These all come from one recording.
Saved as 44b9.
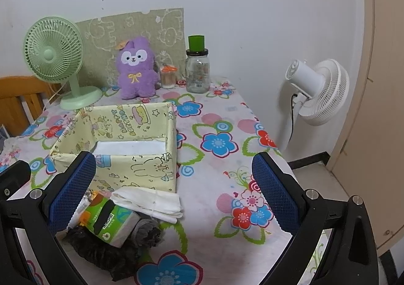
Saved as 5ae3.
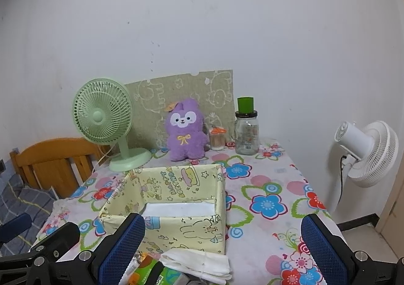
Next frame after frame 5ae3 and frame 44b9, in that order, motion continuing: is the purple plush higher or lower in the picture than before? higher
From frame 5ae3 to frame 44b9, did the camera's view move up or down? down
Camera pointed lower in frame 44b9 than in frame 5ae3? yes
